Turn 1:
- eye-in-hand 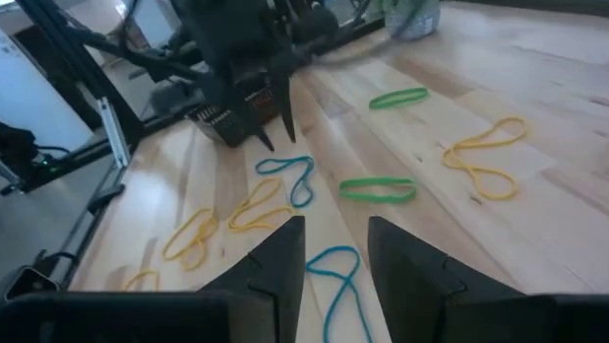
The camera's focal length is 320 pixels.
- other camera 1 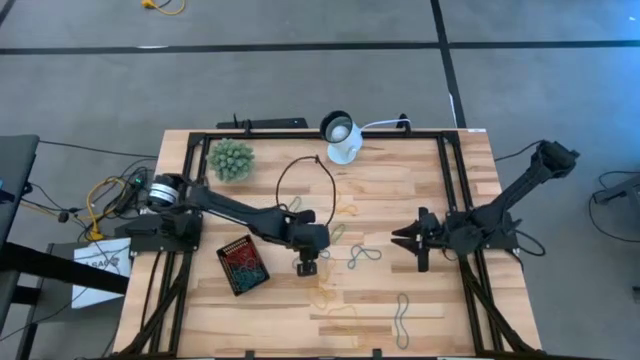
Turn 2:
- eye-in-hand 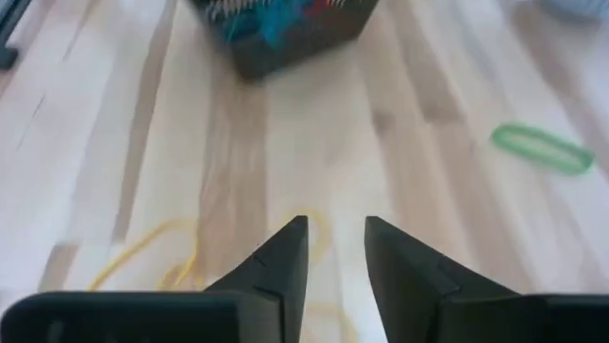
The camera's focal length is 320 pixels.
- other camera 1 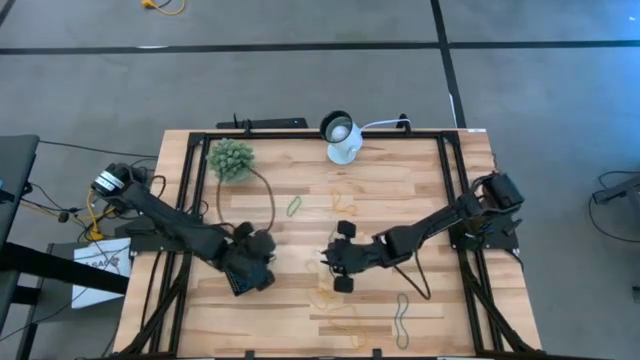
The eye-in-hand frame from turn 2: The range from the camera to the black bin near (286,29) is 9.8 inches.
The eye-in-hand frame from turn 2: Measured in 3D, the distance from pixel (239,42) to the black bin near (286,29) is 1.5 inches.
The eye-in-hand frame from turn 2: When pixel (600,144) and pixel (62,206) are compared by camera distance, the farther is pixel (600,144).
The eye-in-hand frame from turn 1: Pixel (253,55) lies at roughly 11.5 inches from the camera.
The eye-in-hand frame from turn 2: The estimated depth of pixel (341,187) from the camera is 9.1 inches.
